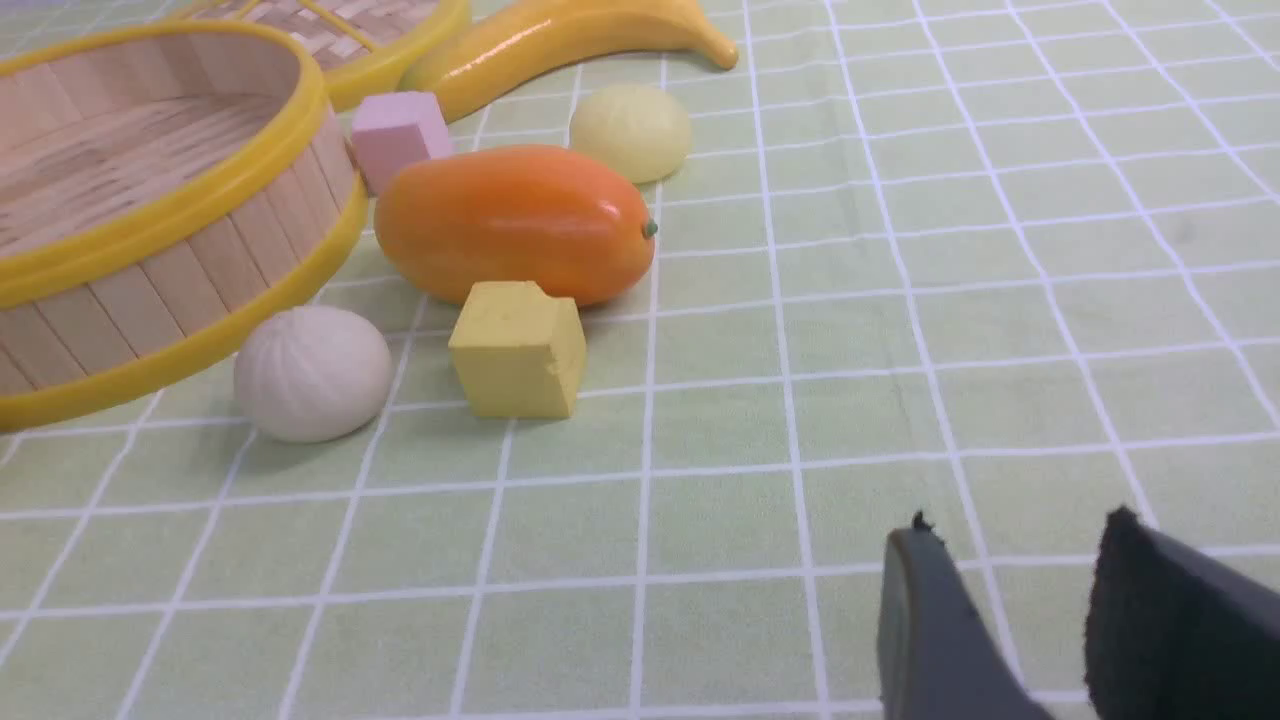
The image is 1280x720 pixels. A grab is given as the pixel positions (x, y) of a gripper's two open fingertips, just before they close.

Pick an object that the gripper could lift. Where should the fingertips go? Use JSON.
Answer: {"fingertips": [[230, 439], [399, 337]]}

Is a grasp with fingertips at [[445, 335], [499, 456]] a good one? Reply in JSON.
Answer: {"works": false, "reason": "slips"}

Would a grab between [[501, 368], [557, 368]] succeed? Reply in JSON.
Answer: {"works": false, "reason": "too_narrow"}

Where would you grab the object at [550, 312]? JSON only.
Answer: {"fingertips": [[453, 378], [589, 400]]}

